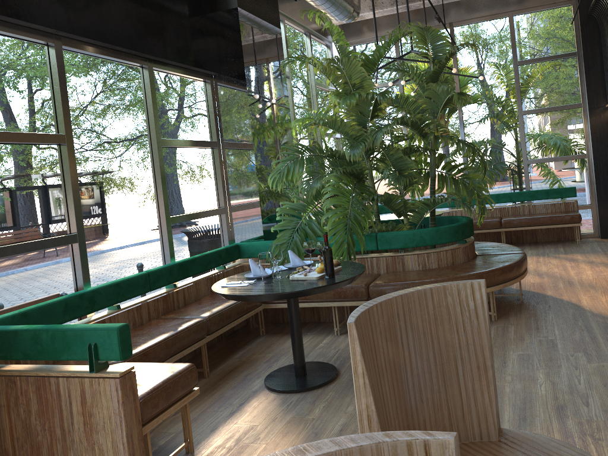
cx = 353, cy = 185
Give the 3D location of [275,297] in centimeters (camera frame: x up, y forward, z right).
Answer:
(-69, 328, -49)

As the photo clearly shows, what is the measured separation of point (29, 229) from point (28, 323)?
0.63 meters

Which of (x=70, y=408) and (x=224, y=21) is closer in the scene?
(x=70, y=408)

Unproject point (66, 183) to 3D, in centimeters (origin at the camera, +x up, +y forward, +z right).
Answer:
(1, 371, -202)

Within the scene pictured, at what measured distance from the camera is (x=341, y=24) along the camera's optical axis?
351 inches

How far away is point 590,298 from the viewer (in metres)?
5.04

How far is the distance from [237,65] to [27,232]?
2.75 meters

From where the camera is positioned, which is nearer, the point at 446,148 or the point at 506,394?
the point at 506,394

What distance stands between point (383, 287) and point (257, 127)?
2.24 metres

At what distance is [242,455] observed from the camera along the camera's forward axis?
2.82 m

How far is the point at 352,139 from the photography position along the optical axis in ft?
18.6

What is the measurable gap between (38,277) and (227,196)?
2323 millimetres

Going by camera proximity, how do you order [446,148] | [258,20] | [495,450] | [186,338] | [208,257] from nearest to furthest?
[495,450]
[186,338]
[208,257]
[258,20]
[446,148]

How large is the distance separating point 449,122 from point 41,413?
7.54 metres

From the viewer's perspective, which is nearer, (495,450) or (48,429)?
(495,450)

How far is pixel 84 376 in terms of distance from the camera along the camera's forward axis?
8.16ft

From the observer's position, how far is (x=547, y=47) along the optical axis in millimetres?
8519

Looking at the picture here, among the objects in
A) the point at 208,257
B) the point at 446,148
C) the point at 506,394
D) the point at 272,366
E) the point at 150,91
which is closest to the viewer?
the point at 506,394

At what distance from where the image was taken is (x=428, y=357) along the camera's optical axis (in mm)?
1352

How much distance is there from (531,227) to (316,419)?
5826mm

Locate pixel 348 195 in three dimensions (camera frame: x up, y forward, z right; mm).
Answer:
(-95, 5112, -59)

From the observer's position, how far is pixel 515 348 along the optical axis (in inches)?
155

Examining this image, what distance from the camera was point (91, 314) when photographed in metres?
3.76
